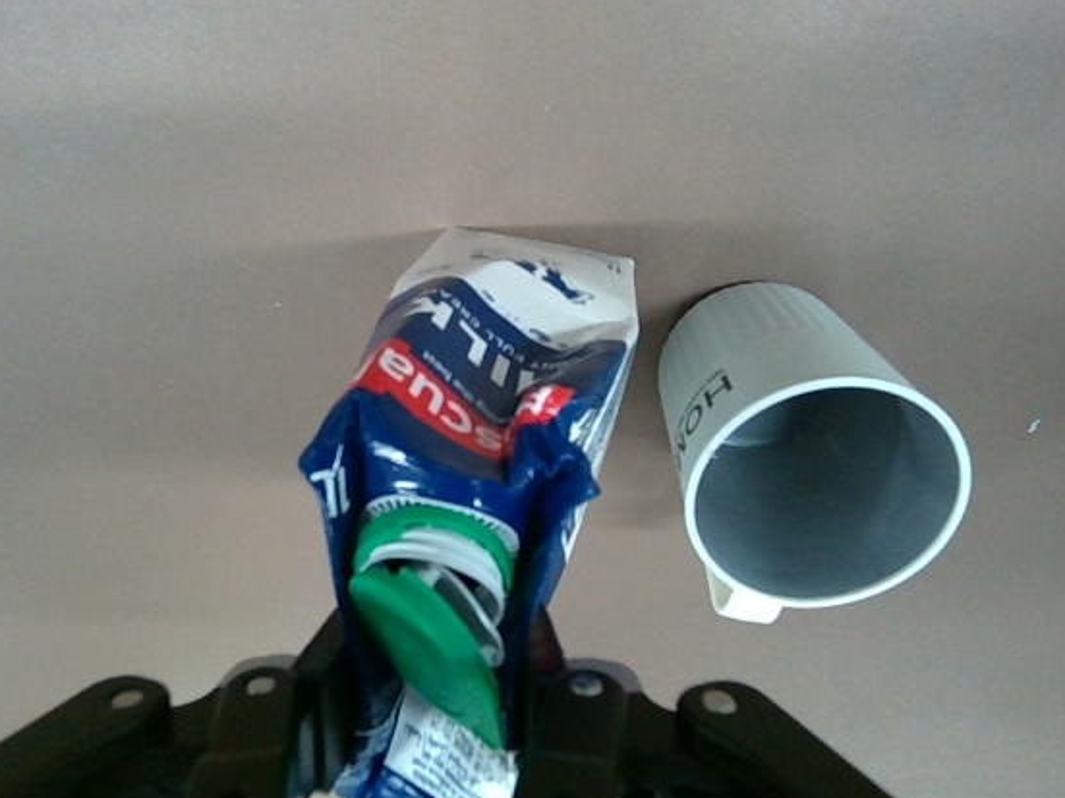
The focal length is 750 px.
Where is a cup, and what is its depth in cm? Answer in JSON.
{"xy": [824, 474], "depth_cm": 29.1}
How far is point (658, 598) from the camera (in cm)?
36.1
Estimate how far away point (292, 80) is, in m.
0.276
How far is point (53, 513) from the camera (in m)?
0.373
